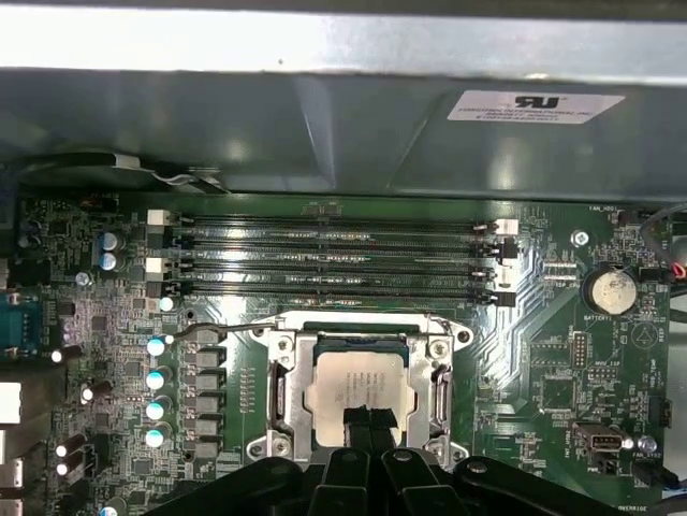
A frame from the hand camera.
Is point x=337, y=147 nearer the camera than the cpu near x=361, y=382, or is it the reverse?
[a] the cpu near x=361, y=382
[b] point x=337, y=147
b
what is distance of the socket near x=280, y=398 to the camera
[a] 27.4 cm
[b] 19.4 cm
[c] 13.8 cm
b
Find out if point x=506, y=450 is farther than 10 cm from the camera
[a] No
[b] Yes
b
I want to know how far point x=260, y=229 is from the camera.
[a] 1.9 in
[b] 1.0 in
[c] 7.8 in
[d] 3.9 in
c
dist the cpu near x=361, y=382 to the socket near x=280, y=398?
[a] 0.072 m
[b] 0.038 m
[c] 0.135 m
b
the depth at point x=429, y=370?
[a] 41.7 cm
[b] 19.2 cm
b
